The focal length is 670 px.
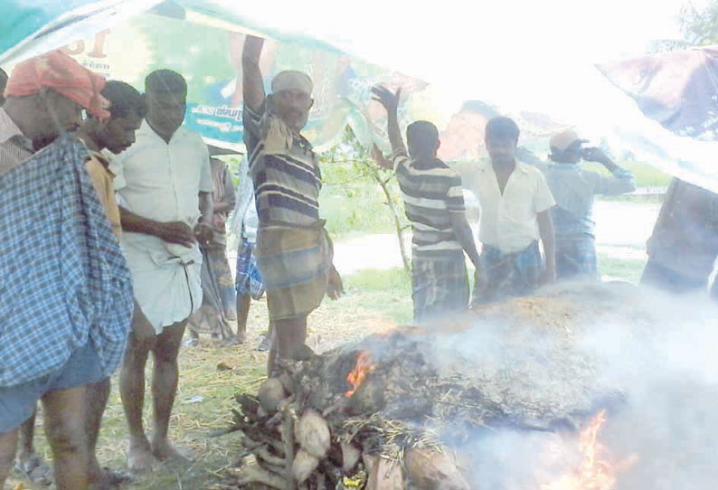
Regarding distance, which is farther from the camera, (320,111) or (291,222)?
(320,111)

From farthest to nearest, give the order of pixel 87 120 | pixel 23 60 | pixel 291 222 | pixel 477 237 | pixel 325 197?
pixel 325 197
pixel 477 237
pixel 291 222
pixel 87 120
pixel 23 60

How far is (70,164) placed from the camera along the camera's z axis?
8.97ft

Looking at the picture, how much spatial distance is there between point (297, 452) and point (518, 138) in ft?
9.90

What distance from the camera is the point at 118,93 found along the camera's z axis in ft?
11.3

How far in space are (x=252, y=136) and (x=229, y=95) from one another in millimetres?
1149

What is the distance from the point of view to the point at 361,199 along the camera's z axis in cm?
1108

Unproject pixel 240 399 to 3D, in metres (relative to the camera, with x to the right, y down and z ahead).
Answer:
(-0.63, 0.82, 3.56)

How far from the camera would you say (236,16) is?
114 inches

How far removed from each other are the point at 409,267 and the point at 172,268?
230 inches

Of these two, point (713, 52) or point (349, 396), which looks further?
point (713, 52)

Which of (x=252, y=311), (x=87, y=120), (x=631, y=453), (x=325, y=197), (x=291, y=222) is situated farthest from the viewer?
(x=325, y=197)

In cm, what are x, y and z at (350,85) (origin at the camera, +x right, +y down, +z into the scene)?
(-7, -128, 536)

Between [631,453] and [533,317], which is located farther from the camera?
[533,317]

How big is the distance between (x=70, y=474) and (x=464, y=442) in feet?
5.60

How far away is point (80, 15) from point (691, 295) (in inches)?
159

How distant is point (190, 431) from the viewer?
15.4 feet

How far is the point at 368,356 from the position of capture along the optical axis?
3.28m

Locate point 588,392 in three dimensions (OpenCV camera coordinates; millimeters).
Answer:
(1090, 703, 3188)

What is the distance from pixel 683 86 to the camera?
342 centimetres

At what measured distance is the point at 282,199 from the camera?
14.0 feet

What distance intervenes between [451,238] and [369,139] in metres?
1.39

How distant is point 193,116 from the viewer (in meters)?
5.55
